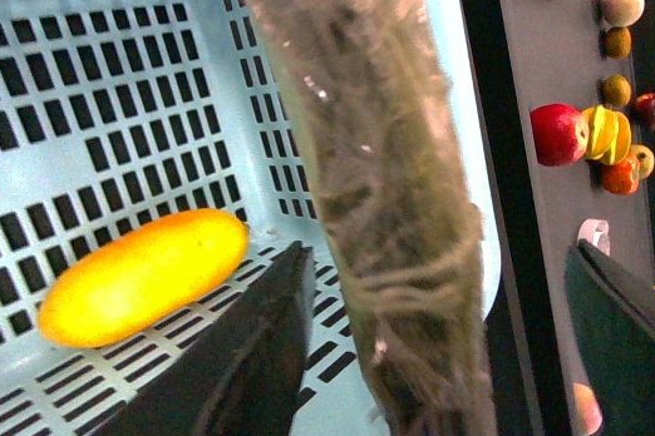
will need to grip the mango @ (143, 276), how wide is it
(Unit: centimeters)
From the image, the width of the mango @ (143, 276) is estimated at 5.6 centimeters.
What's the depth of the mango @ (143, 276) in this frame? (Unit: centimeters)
In camera coordinates, the mango @ (143, 276) has a depth of 28.8 centimeters.
